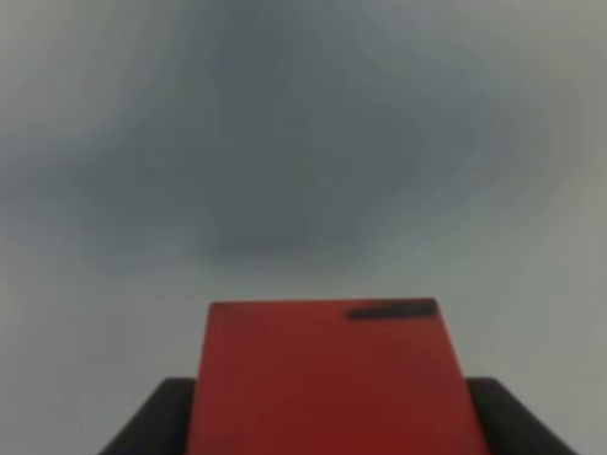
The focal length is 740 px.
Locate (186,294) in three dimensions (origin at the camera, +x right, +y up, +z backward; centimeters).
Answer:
(-3.1, -1.8, -19.8)

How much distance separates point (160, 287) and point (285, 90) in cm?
6.1

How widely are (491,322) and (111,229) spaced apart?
109 millimetres

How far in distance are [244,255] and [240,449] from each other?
0.330 ft

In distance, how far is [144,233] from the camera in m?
0.192

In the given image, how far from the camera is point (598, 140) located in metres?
0.201

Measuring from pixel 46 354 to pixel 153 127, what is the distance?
6.7 centimetres

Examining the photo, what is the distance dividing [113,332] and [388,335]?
0.101 meters

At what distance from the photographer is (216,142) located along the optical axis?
18.7cm

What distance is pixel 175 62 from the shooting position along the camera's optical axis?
18.0 centimetres

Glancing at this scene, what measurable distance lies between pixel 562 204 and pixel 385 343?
0.106m

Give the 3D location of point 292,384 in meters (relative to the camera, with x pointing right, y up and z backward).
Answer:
(-0.002, -0.023, -0.111)

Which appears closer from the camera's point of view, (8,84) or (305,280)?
(8,84)

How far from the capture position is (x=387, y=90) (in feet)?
0.622

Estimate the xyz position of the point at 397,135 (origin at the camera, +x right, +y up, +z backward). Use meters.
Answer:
(0.024, 0.024, -0.193)

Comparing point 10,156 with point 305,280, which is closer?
point 10,156

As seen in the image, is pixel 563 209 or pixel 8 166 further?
pixel 563 209

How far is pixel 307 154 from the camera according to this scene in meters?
0.191

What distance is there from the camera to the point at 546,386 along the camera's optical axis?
22.3 cm

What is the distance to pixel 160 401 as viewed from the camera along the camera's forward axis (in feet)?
0.358

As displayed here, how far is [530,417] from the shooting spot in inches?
4.14
